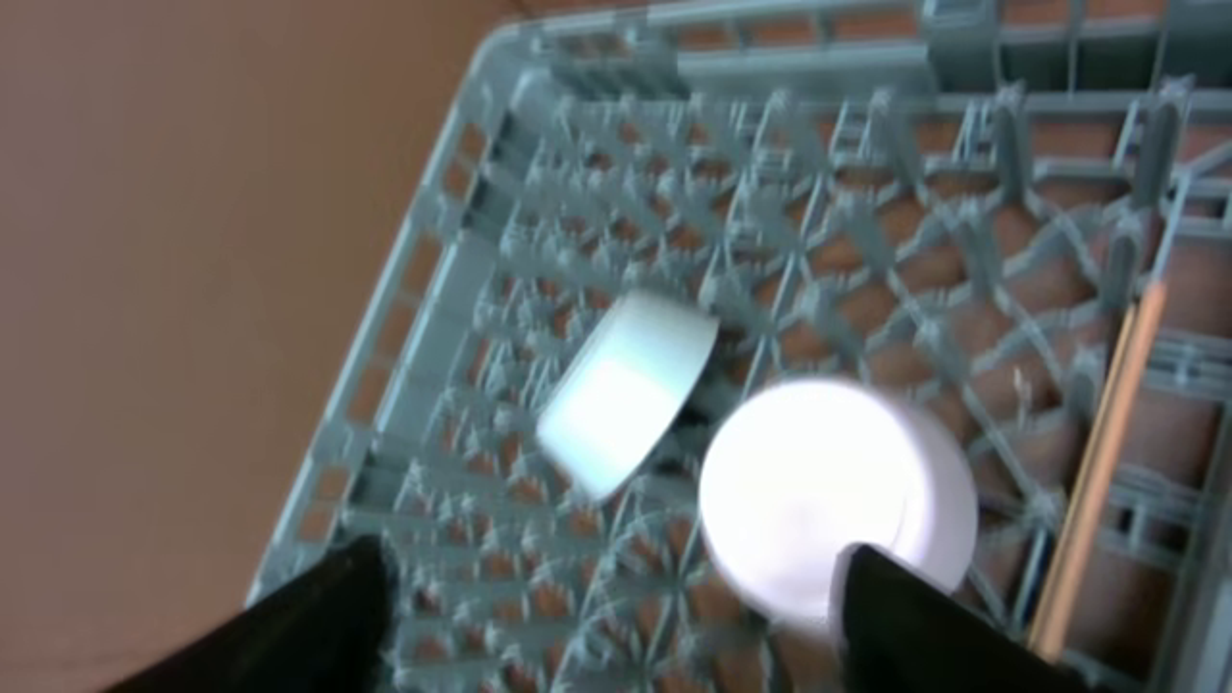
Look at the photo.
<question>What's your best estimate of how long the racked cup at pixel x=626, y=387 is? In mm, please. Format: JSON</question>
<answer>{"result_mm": 106}</answer>
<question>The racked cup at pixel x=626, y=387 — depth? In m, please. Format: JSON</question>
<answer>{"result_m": 0.305}</answer>
